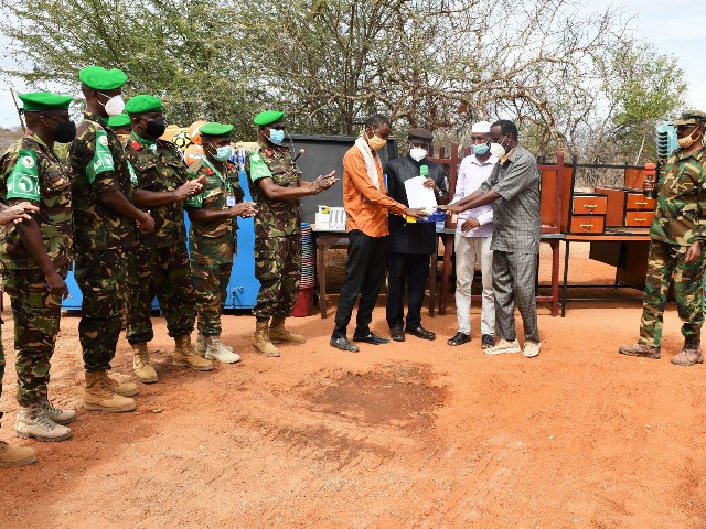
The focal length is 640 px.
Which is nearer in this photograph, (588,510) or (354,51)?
(588,510)

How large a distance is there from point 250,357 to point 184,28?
6.00 metres

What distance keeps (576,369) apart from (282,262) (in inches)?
107

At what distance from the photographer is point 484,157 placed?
6.35 metres

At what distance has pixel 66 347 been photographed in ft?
20.7

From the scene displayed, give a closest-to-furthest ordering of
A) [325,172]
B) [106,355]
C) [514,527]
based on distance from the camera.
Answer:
[514,527], [106,355], [325,172]

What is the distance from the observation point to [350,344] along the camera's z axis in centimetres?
616

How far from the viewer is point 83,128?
162 inches

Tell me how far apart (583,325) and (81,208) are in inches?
211

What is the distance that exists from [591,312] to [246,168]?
4.67 metres

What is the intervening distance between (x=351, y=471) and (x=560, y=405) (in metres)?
1.80

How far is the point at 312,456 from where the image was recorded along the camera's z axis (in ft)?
12.6

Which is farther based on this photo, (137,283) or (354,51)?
(354,51)

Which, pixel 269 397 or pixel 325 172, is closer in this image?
pixel 269 397

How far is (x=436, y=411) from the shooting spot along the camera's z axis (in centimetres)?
457

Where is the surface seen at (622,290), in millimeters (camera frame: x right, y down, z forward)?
(3936, 379, 9226)

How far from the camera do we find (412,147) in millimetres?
6262

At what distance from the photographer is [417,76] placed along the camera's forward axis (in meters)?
9.50

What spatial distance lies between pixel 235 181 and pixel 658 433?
3889 millimetres

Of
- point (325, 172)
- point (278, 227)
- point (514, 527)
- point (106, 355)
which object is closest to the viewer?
point (514, 527)

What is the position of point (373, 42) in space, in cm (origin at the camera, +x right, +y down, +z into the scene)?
(30, -327, 937)

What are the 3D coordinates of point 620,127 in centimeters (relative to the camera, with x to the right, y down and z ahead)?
(769, -395, 1817)

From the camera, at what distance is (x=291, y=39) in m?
9.38
